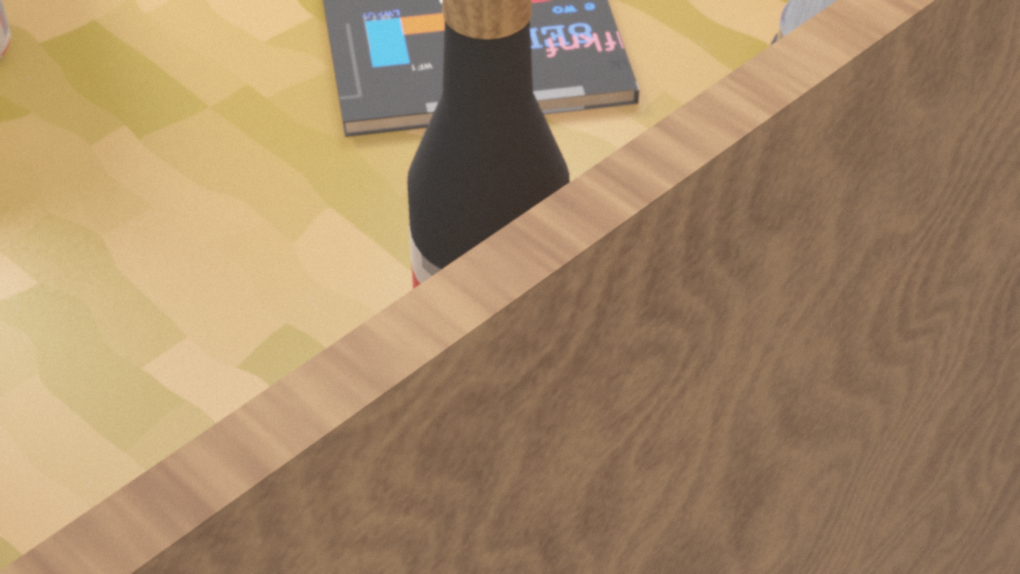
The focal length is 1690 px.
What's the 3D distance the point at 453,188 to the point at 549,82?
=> 27.5 centimetres
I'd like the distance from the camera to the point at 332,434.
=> 38.8 centimetres
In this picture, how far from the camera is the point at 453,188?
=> 59.7 centimetres
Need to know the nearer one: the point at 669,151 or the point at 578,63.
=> The point at 669,151
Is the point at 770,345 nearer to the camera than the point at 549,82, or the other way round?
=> The point at 770,345
